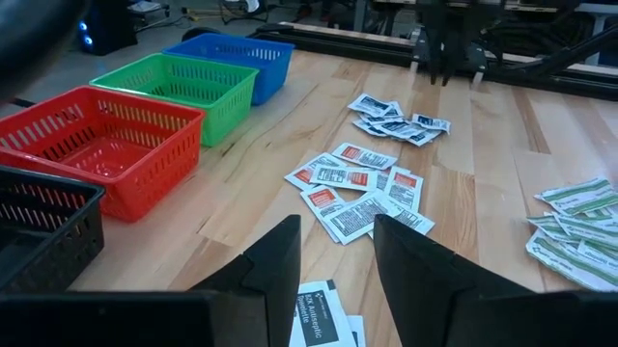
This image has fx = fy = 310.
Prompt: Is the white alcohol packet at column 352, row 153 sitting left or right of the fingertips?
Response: Right

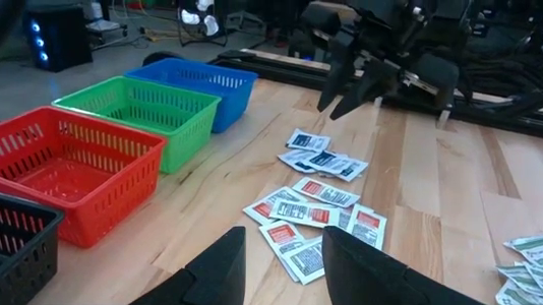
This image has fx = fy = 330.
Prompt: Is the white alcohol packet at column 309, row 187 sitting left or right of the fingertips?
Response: Right

